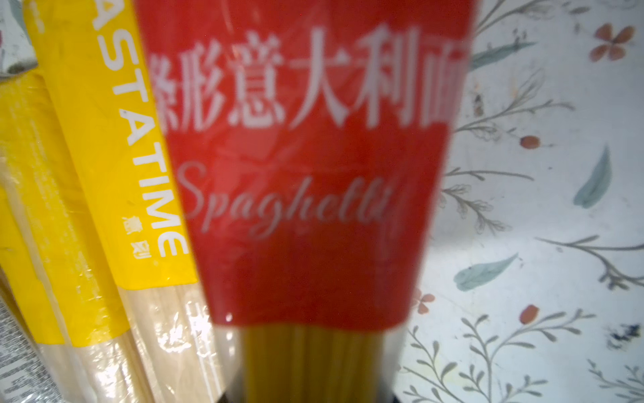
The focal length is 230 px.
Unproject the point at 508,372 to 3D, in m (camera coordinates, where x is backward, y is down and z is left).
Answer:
(-0.128, 0.094, -0.113)

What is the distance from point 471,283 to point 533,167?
61mm

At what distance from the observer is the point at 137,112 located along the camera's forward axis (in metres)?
0.102

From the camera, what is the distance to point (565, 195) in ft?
0.341

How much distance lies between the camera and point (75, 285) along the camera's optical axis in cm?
13.4

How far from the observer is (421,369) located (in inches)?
5.39

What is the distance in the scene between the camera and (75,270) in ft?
0.435

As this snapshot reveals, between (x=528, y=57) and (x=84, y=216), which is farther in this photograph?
(x=84, y=216)

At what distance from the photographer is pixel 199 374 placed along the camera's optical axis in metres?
0.130

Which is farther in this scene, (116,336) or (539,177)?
(116,336)

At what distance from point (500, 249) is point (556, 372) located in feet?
0.248

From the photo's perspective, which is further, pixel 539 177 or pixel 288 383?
pixel 539 177

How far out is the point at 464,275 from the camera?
0.120 m

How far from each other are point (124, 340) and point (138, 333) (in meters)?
0.019

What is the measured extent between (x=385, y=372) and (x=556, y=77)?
16.6 centimetres

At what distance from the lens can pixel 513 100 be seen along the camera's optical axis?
0.100 metres

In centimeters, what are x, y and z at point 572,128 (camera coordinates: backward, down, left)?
(-9.8, -2.8, -11.5)

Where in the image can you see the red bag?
[306, 174]
